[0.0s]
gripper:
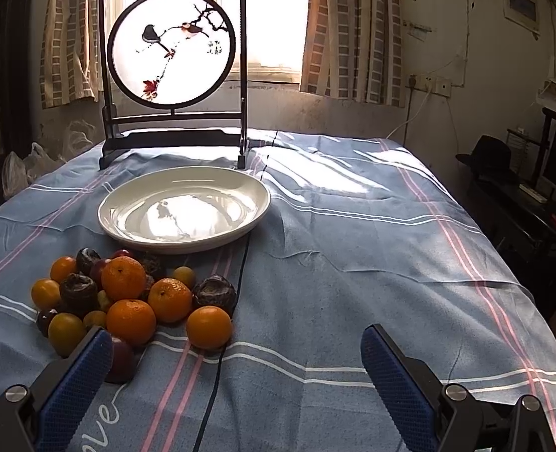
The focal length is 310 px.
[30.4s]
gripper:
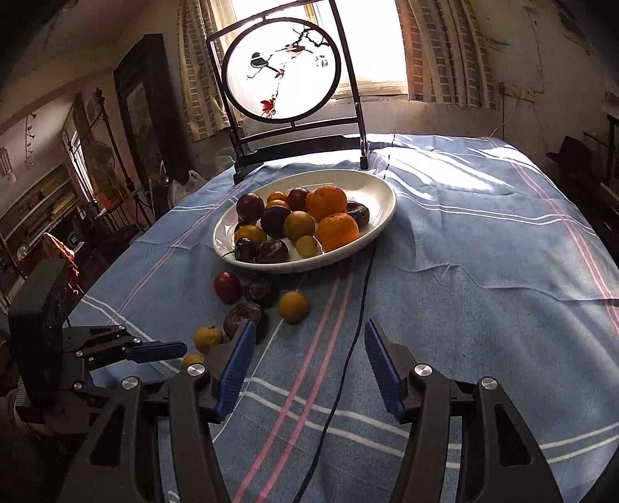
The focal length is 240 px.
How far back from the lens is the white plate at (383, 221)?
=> around 24.1cm
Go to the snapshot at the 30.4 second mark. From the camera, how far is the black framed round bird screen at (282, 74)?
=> around 44.1cm
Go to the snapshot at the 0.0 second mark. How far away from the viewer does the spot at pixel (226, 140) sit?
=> around 70.3cm
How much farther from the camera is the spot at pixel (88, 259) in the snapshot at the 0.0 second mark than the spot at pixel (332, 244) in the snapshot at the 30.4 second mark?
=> 5.0cm
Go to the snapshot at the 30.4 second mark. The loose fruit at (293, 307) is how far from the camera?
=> around 20.3cm
